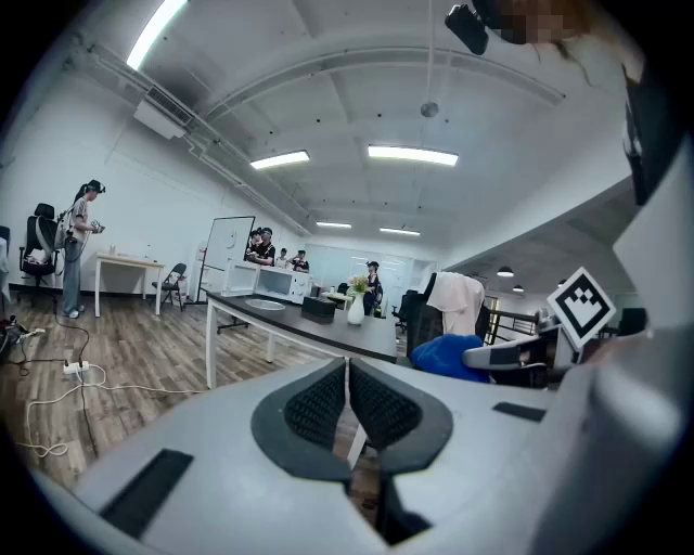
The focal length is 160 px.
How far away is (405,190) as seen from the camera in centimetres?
399.4

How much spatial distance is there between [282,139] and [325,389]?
430.1 centimetres

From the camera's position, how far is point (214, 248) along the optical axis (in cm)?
249.3

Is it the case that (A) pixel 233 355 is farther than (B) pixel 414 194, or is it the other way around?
(B) pixel 414 194

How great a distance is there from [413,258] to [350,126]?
4.43 m

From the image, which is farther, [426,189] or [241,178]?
[426,189]

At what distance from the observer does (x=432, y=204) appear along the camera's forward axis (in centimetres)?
426.6

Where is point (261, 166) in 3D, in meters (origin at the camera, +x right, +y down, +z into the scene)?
(-1.603, -2.111, 2.569)

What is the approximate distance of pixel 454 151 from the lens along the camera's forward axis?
218.9 centimetres

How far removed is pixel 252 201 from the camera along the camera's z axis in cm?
410.6

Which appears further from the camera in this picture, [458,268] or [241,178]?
[458,268]

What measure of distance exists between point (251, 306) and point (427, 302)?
1.02 meters

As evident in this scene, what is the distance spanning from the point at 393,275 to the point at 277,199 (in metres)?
4.55

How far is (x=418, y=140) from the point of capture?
2.30 metres

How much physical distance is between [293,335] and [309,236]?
20.369 feet

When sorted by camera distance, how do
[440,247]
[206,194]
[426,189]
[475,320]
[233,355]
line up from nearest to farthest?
1. [475,320]
2. [233,355]
3. [206,194]
4. [426,189]
5. [440,247]

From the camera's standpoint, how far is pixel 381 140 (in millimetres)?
2562

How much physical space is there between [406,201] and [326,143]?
278.1 centimetres

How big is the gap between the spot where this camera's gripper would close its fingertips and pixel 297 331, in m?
0.65

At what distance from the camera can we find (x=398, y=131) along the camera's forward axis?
224.2cm

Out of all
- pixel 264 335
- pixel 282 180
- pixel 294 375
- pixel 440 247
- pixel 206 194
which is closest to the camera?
pixel 294 375

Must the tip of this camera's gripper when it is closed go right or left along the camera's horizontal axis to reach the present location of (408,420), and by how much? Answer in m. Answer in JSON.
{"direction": "right", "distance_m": 0.019}

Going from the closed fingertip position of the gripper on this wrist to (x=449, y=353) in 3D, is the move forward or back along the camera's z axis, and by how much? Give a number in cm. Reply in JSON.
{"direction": "forward", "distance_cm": 8.4}

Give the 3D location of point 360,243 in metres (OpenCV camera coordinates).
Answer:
(0.541, -1.240, 5.962)

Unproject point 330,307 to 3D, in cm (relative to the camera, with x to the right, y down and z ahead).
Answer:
(-10.7, 20.9, 109.7)

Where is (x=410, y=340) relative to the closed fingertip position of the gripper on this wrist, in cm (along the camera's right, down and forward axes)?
(34.8, 30.3, 72.5)

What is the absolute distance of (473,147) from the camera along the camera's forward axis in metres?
1.93
